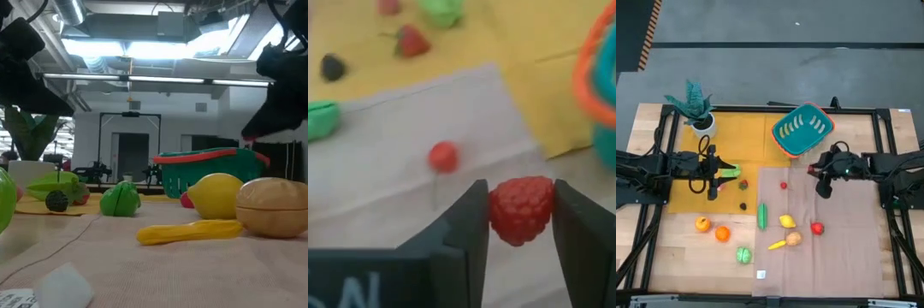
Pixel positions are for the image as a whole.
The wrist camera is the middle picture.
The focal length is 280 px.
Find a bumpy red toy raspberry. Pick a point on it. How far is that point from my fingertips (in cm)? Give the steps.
Where the fingertips would meet: pixel (518, 201), depth ≈ 10.9 cm
Bumpy red toy raspberry: pixel (520, 208), depth ≈ 9.4 cm
Forward = object depth - fingertip depth = 9.4 - 10.9 = -1.5 cm
Right of the fingertips ≈ -0.1 cm
Down from the fingertips ≈ 0.0 cm
Straight-line distance = sqrt(forward^2 + right^2 + down^2) = sqrt((-1.5)^2 + (-0.1)^2 + 0.0^2) = 1.5 cm
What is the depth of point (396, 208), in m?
0.221
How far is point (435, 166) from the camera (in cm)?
22.7
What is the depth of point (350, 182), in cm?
23.4
